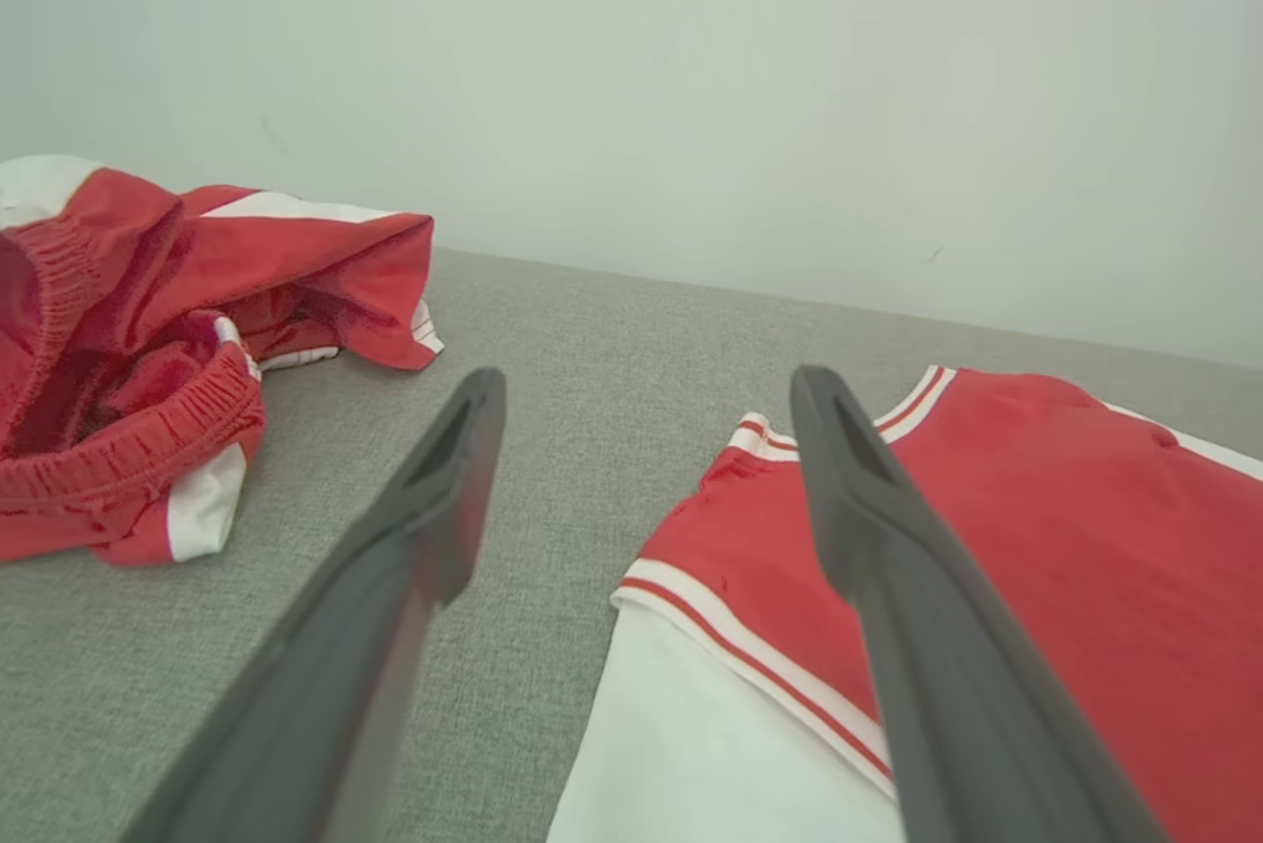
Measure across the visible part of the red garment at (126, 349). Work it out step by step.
Real span ~ 12.2 cm
Edge pixels: (94, 547), (153, 186)
Apparent span = sqrt((153 - 94)**2 + (547 - 186)**2) = 366 px
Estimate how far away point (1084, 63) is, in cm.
54.7
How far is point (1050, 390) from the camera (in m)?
0.35
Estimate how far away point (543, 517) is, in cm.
25.7
